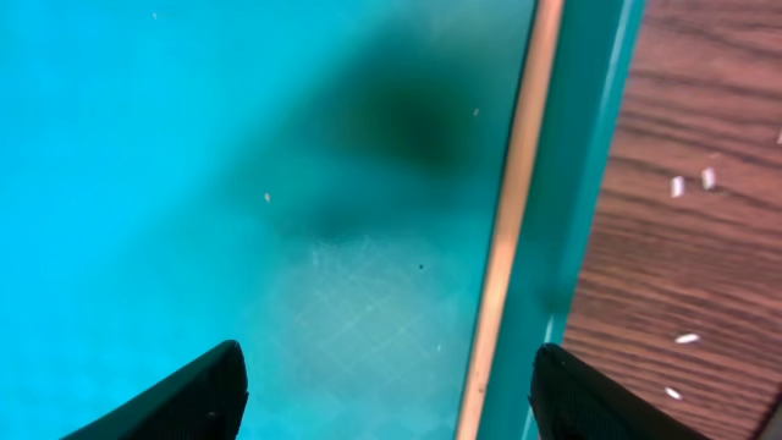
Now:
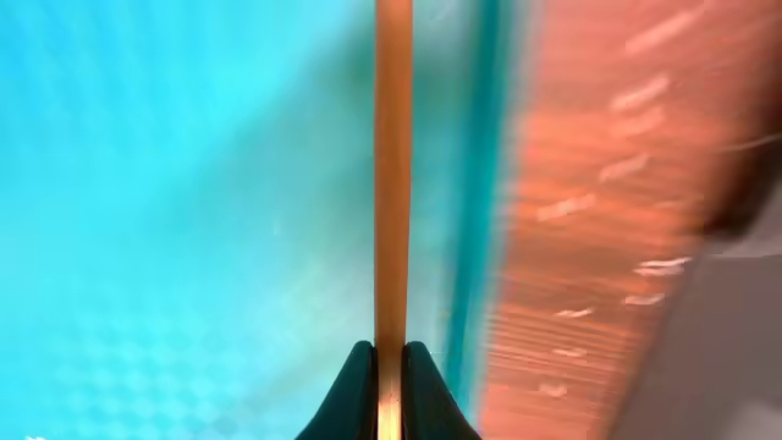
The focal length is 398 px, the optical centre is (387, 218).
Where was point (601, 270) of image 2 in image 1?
[743, 281]
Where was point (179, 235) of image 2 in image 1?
[154, 200]
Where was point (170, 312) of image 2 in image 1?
[140, 303]
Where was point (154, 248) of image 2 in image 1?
[122, 217]
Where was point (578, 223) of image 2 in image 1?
[716, 209]
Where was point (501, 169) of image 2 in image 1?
[609, 124]
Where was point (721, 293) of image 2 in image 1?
out of view
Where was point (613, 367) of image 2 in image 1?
[745, 422]
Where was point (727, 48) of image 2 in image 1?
out of view
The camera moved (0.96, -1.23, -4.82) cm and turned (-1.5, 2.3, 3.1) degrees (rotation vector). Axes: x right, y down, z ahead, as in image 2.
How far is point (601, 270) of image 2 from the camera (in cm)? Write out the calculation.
Match in image 1: (743, 281)
Lens distortion: small
With the camera's turn undone = (743, 281) rotated by (1.5, -2.3, -3.1) degrees = (717, 250)
Disparity in x = 717 − 601 = 116 px
Pixels from centre = 717 − 387 = 330 px
Depth = (focal length × move right − pixels from centre × move ahead) / disparity = (398 × 0.96 − 330 × (-4.82)) / 116 = (382.08 − (-1590.6)) / 116 = 1972.68 / 116 = 17.0 cm
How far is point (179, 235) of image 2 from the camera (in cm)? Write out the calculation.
Match in image 1: (154, 200)
Lens distortion: small
With the camera's turn undone = (154, 200) rotated by (1.5, -2.3, -3.1) degrees = (131, 202)
Disparity in x = 131 − 179 = -48 px
Pixels from centre = 131 − 387 = -256 px
Depth = (focal length × move right − pixels from centre × move ahead) / disparity = (398 × 0.96 − (-256) × (-4.82)) / (-48) = (382.08 − 1233.92) / (-48) = -851.84 / (-48) = 17.7 cm
